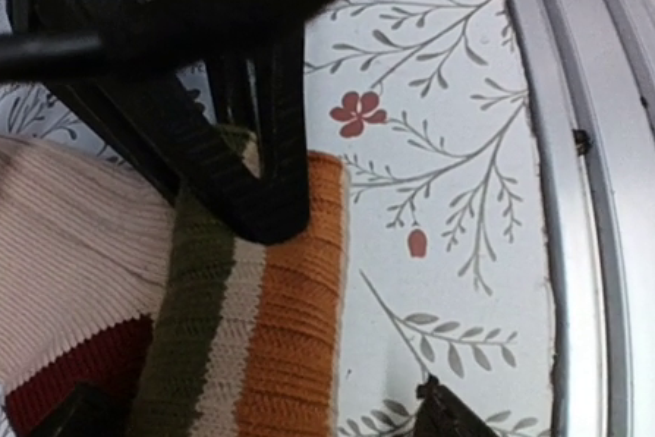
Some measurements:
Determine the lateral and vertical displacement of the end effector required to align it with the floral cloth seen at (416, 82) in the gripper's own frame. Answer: right: 5.2 cm and up: 4.1 cm
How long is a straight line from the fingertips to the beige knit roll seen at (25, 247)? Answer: 9.7 cm
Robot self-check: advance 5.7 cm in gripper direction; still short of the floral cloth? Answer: yes
